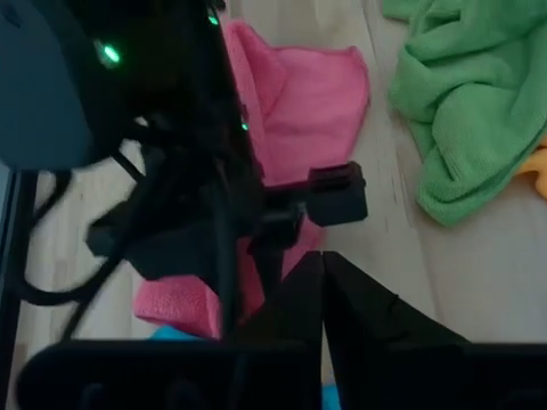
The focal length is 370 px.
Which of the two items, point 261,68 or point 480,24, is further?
point 261,68

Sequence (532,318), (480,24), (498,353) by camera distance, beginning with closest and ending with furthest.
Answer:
(498,353), (532,318), (480,24)

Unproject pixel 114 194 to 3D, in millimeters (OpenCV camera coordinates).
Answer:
(-162, -11, 386)

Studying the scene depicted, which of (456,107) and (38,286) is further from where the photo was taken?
(38,286)

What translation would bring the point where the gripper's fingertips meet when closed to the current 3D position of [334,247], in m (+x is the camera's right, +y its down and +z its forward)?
(0.033, 0.015, 0.189)

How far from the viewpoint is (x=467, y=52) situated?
28.3 cm

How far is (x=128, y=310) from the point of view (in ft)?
1.105

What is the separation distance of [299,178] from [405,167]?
8.9cm

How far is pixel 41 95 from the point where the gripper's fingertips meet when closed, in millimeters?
104

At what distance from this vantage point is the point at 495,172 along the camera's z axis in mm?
240

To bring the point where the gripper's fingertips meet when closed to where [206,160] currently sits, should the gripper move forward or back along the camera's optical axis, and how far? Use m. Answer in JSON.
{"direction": "forward", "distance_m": 0.061}

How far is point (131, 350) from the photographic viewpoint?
0.035 meters

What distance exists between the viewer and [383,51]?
342mm

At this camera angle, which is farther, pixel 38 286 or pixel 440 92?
pixel 38 286

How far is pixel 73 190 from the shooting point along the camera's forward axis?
406 millimetres

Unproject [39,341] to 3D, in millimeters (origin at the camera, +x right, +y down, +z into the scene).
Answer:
(-219, 128, 354)

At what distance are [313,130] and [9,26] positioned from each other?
0.248 meters

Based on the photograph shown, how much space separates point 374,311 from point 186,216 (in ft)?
0.395

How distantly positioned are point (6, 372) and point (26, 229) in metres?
0.139

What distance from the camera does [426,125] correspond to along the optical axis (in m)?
0.294

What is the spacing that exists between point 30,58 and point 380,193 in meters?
0.249

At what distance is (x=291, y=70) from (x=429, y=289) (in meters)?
0.235

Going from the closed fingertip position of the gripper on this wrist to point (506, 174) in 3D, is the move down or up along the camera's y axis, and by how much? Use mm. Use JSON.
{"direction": "up", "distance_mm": 41}

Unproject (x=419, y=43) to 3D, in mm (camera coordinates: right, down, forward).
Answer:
(115, -127, 284)

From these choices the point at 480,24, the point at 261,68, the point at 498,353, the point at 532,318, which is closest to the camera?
the point at 498,353

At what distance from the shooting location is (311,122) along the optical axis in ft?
1.093

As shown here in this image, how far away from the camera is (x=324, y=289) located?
8.3 centimetres
